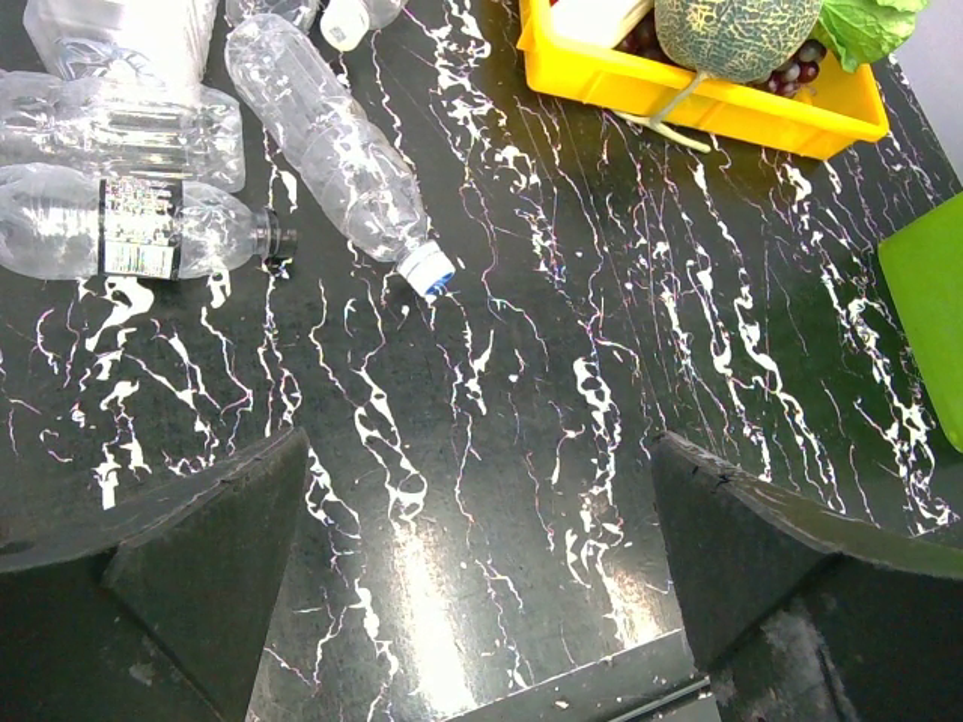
Q1. If the dark label @ (139, 206) tows the white cap @ (426, 269) behind it, which way is the pair heading in the image, left or right?
A1. left

Q2. Would the white cap @ (426, 269) have to shift right in the image to move horizontally toward the dark label @ (139, 206)?
A2. no

